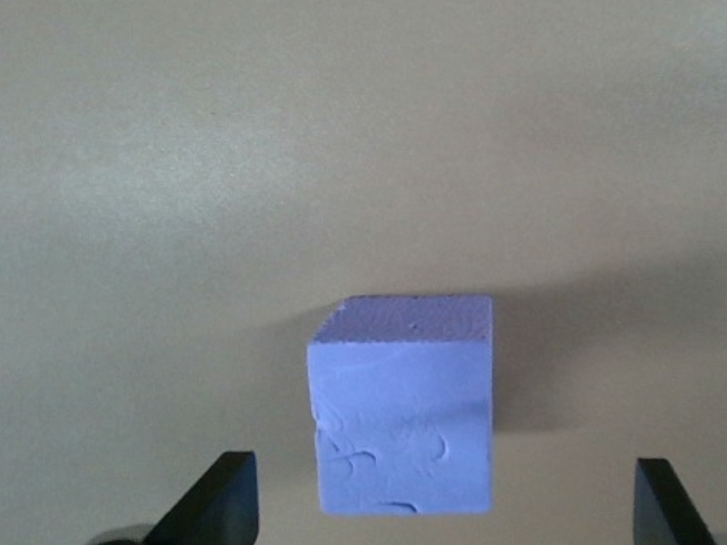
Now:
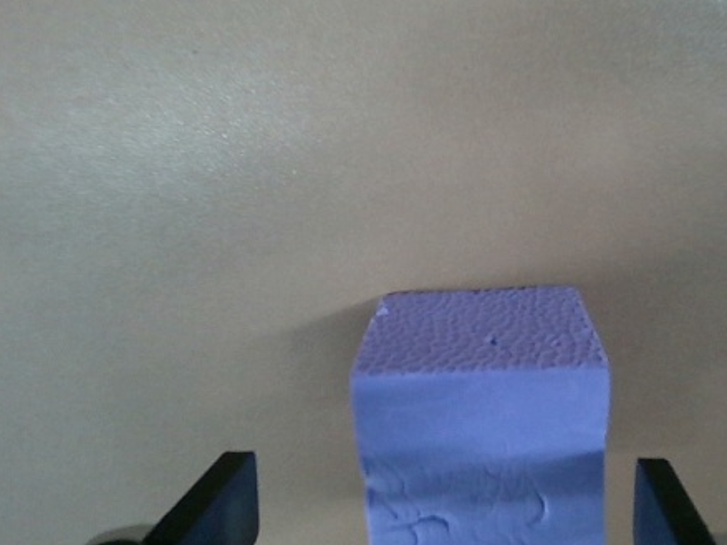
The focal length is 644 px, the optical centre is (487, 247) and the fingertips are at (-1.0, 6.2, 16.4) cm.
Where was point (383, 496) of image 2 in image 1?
[328, 433]
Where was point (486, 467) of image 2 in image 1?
[402, 415]
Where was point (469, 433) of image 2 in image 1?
[390, 389]
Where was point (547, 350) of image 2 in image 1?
[449, 332]
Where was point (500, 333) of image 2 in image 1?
[422, 322]
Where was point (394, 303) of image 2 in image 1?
[352, 303]
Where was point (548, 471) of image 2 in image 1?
[447, 420]
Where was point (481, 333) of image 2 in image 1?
[407, 321]
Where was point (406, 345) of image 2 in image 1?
[352, 327]
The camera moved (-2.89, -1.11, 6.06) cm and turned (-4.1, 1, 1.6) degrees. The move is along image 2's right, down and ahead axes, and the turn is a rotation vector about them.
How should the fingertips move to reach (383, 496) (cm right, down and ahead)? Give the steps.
Match in image 1: (328, 433)
Lens distortion: small
Corrected for the turn = (328, 433) rotated by (4.1, -1, -1.6) degrees = (324, 389)
Shift in y = 389 - 496 = -107 px
Pixels from centre = 389 - 247 = 142 px
Depth = (focal length × move down - pixels from centre × move ahead) / shift = (644 × (-1.11) - 142 × 6.06) / (-107) = (-714.84 - 860.52) / (-107) = -1575.36 / (-107) = 14.7 cm
Right of the camera = (x - centre x) × depth / focal length = (383 - 487) × 14.7 / 644 = -2.4 cm
Down from the camera = (y - centre y) × depth / focal length = (496 - 247) × 14.7 / 644 = 5.7 cm
From the fingertips = (right, down, depth) - fingertips = (-2.4, 5.7, 14.7) - (-1.0, 6.2, 16.4) = (-1.4, -0.5, -1.7) cm
Would the fingertips close on that exact spot? yes
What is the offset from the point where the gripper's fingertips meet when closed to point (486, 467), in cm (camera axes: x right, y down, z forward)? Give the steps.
Match in image 1: (402, 415)
Lens distortion: small
Corrected for the turn = (402, 415) rotated by (4.1, -1, -1.6) degrees = (396, 369)
Shift in y = 369 - 467 = -98 px
Pixels from centre = 369 - 247 = 122 px
Depth = (focal length × move down - pixels from centre × move ahead) / shift = (644 × (-1.11) - 122 × 6.06) / (-98) = (-714.84 - 739.32) / (-98) = -1454.16 / (-98) = 14.8 cm
Right of the camera = (x - centre x) × depth / focal length = (486 - 487) × 14.8 / 644 = 0.0 cm
Down from the camera = (y - centre y) × depth / focal length = (467 - 247) × 14.8 / 644 = 5.1 cm
From the fingertips = (right, down, depth) - fingertips = (0.0, 5.1, 14.8) - (-1.0, 6.2, 16.4) = (1.0, -1.1, -1.6) cm
Would the fingertips close on that exact spot? maybe
